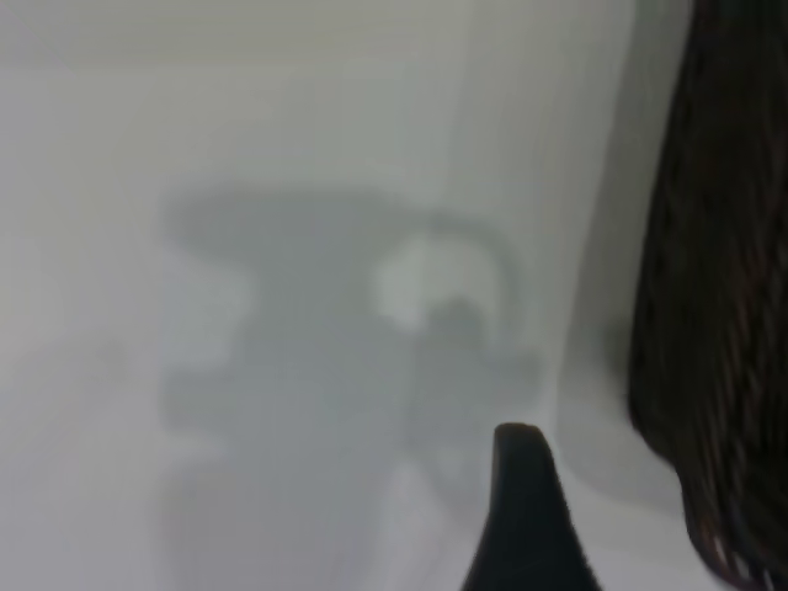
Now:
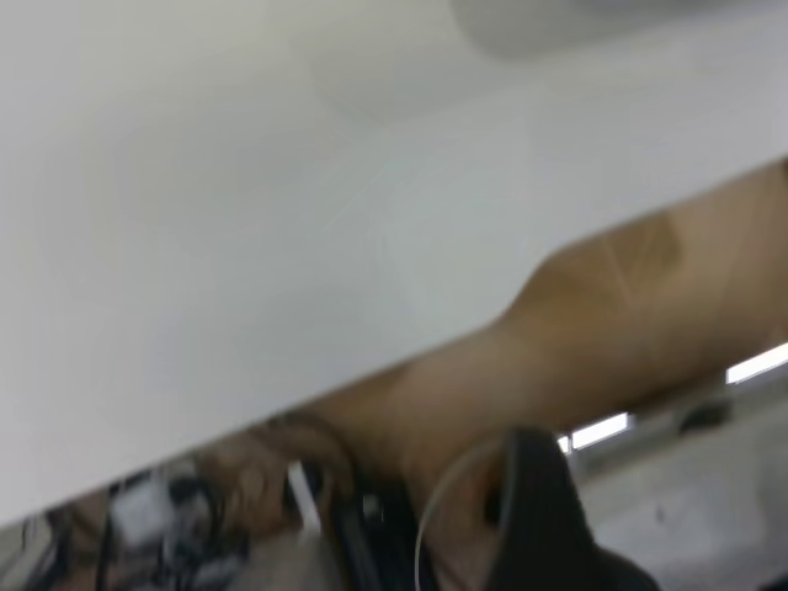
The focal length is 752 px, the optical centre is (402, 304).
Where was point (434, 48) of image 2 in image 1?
[591, 506]
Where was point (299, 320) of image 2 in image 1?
out of view
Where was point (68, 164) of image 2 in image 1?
[79, 528]
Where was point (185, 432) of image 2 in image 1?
out of view
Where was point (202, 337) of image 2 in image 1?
out of view
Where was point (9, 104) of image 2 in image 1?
[21, 426]
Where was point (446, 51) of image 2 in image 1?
[605, 514]
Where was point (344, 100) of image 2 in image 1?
[461, 539]
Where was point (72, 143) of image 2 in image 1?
[93, 501]
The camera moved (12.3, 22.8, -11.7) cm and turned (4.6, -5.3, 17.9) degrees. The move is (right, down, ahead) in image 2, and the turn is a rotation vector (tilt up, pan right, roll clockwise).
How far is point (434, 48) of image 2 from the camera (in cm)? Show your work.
Match in image 1: (591, 506)
Lens distortion: small
With the camera's turn undone = (591, 506) rotated by (-4.6, 5.3, -17.9) degrees = (737, 495)
Disparity in y = 495 - 48 = 447 px
Pixels from centre = 495 - 304 = 191 px
Depth = (focal length * move down - pixels from centre * move ahead) / disparity = (752 * 22.8 - 191 * (-11.7)) / 447 = (17145.6 - (-2234.7)) / 447 = 19380.3 / 447 = 43.4 cm
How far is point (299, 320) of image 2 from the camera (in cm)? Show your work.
Match in image 1: out of view, so can't triangulate
Estimated depth ≈ 42.7 cm
